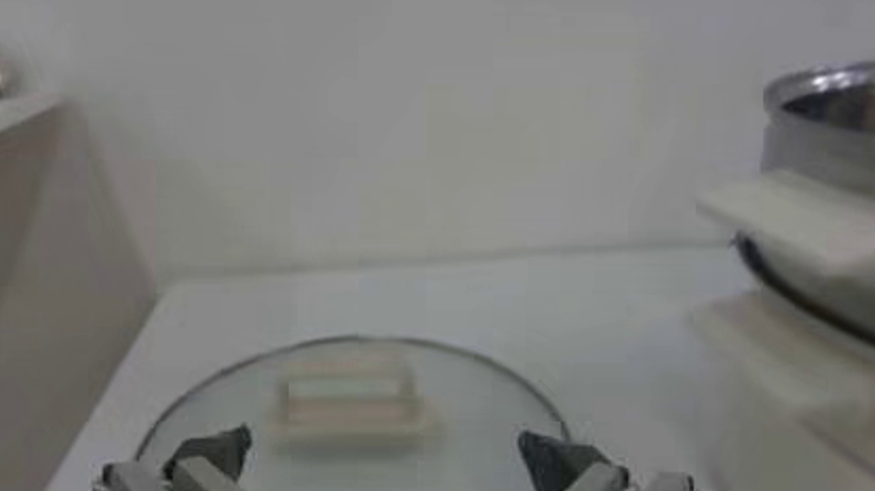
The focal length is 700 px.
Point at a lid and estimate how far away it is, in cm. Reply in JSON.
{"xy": [384, 418], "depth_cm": 42.9}
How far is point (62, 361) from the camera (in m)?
0.767
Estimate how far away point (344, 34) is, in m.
0.626
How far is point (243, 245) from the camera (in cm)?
71.1
